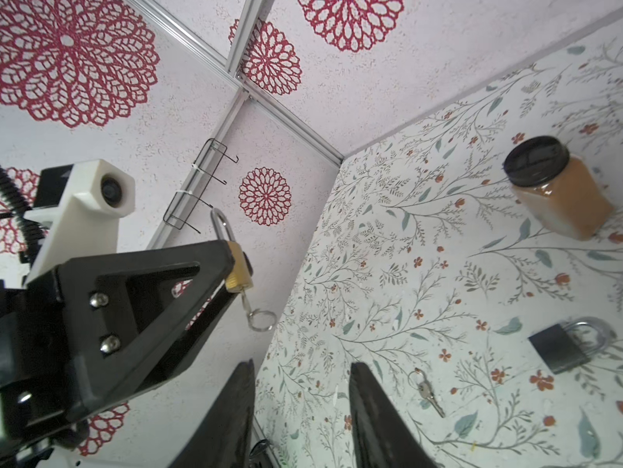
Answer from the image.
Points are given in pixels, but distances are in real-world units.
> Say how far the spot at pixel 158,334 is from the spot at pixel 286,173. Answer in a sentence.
The actual distance between the spot at pixel 158,334 and the spot at pixel 286,173 is close to 0.759 metres.
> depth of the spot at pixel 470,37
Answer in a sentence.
The photo places the spot at pixel 470,37 at a depth of 0.464 metres.
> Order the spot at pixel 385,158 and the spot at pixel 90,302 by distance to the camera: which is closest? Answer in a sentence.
Of the spot at pixel 385,158 and the spot at pixel 90,302, the camera is closer to the spot at pixel 90,302.
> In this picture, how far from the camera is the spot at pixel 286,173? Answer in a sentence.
The estimated depth of the spot at pixel 286,173 from the camera is 0.845 metres.
